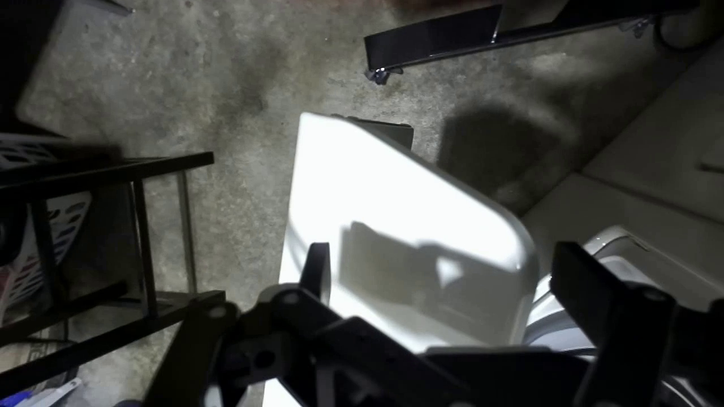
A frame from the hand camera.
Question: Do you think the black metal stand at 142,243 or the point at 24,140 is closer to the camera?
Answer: black metal stand at 142,243

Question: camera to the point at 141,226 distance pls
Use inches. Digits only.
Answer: 38.6

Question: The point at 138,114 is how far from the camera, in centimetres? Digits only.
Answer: 120.3

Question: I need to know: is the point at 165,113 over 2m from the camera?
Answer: no

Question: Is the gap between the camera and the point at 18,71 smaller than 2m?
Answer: yes

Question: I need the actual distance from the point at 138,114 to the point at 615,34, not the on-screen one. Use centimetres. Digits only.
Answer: 123.8

